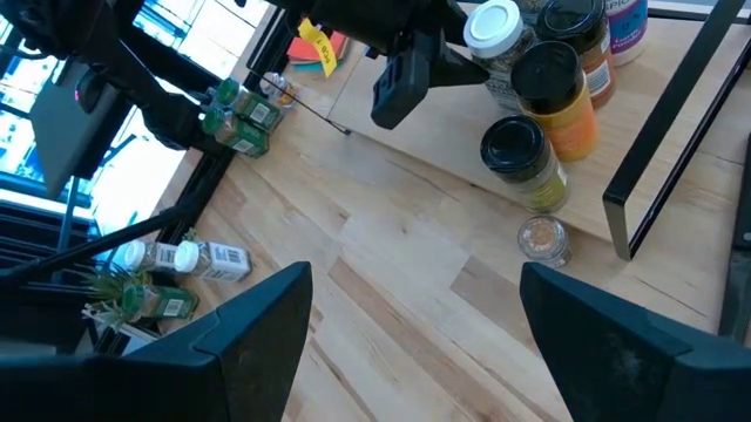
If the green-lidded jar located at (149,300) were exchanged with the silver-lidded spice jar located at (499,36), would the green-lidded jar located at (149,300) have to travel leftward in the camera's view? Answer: no
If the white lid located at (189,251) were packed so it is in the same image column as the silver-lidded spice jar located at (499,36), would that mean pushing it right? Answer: yes
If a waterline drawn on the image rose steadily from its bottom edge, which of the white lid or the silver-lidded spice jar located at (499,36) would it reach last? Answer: the silver-lidded spice jar
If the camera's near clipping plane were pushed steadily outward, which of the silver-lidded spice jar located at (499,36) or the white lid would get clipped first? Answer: the silver-lidded spice jar
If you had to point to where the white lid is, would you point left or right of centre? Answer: left
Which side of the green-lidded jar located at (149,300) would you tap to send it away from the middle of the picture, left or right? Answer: right
